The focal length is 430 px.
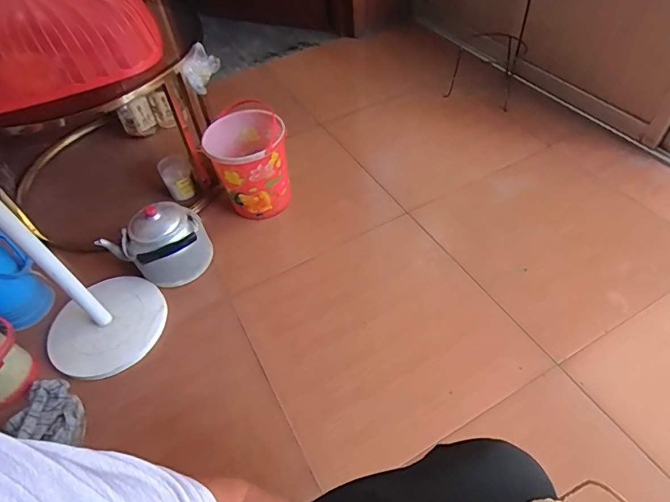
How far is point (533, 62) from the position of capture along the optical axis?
1.65 m

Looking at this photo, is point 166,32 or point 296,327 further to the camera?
point 166,32

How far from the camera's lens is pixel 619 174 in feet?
4.64

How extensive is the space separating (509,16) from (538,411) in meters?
1.47

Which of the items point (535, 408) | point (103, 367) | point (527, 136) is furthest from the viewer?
point (527, 136)

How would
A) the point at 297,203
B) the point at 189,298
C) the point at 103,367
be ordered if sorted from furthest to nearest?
the point at 297,203 → the point at 189,298 → the point at 103,367

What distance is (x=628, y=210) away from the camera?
1.32 meters

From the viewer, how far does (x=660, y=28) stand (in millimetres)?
1302

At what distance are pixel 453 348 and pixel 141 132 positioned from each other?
1.29 m

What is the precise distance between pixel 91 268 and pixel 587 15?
1799 millimetres

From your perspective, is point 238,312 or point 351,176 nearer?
point 238,312

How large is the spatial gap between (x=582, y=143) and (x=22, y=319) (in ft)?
5.87

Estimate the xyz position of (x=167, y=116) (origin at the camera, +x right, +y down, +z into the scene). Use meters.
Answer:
(-0.598, -0.482, 1.553)

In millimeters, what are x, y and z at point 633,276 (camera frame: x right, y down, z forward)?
(781, 66, 1137)

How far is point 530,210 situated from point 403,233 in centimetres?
40.7

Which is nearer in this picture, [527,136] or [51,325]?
[51,325]

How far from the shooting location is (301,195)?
133.9 centimetres

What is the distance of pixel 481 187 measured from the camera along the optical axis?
4.642 ft

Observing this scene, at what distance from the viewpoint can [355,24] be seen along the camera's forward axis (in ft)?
7.21

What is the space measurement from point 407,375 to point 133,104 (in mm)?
1190

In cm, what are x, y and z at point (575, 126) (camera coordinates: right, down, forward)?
(86.0, -44.5, 155.3)

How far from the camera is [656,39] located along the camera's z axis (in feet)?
4.34

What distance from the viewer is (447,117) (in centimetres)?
170.6
